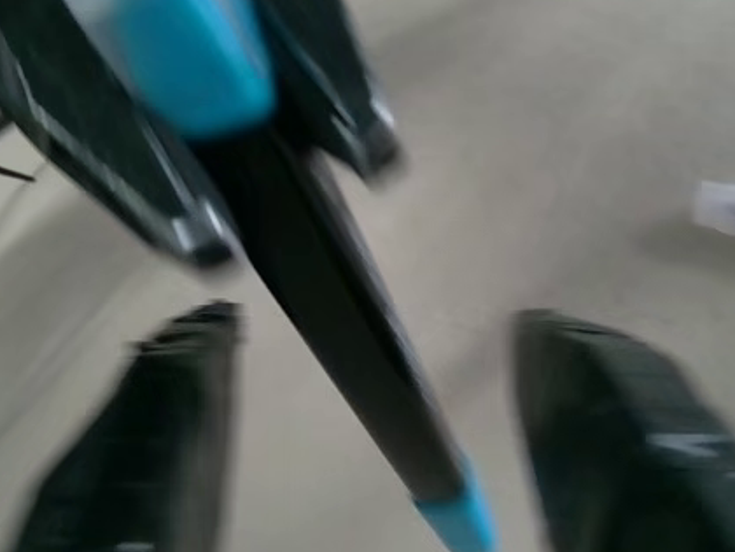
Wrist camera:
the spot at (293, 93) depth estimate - 6cm
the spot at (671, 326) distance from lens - 16cm
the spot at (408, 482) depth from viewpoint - 10cm
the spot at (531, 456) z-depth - 10cm
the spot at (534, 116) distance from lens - 21cm
